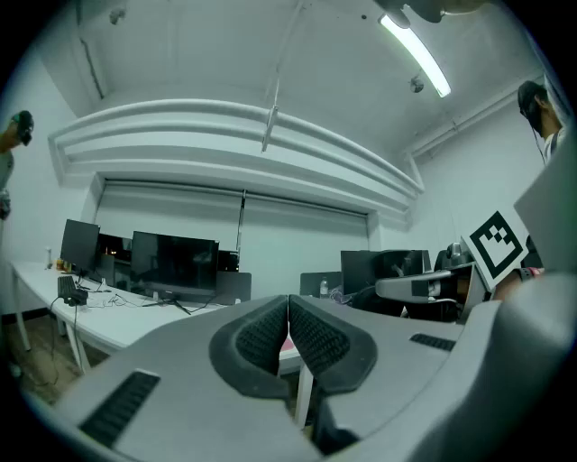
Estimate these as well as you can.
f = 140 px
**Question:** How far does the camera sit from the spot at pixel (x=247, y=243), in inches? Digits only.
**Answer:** 52.5

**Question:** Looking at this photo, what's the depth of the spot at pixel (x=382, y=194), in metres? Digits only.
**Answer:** 1.801

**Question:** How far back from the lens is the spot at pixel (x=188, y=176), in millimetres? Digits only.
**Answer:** 1089

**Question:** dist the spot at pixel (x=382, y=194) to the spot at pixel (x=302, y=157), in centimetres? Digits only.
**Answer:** 136.2

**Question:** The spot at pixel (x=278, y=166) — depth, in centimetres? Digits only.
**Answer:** 132.3

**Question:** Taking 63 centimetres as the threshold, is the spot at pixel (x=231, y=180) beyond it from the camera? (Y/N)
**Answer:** Y

